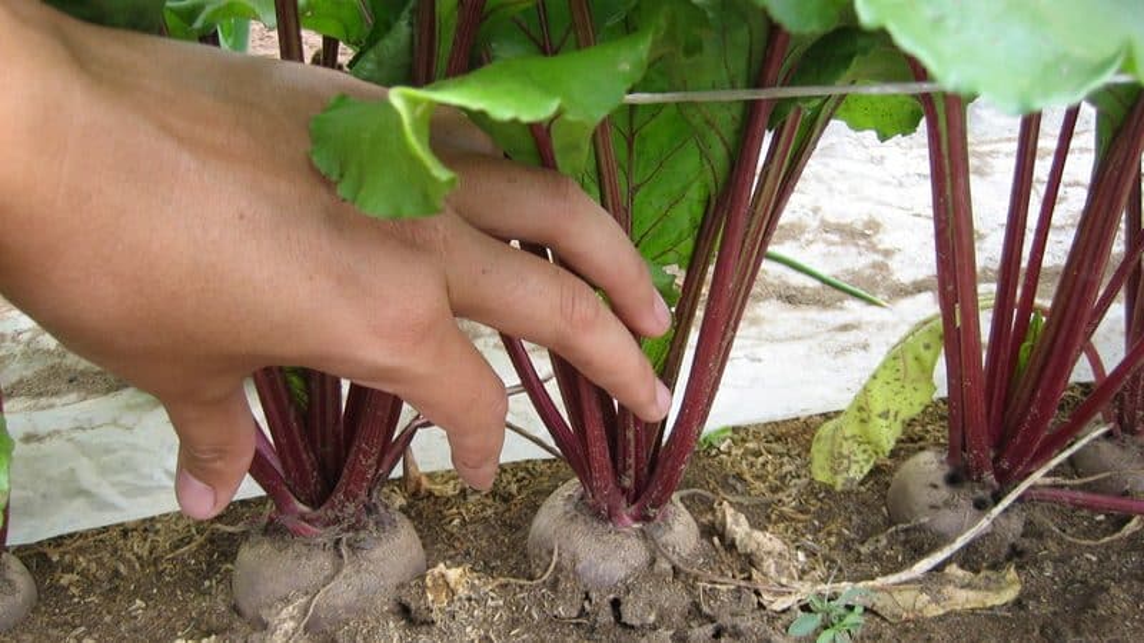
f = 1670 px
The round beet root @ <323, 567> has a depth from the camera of 24.7 in.
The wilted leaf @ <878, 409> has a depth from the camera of 26.5 in.
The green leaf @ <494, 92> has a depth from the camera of 16.5 in.
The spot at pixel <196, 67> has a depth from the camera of 19.2 in.
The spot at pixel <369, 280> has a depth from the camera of 18.5 in.
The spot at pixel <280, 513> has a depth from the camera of 25.1 in.
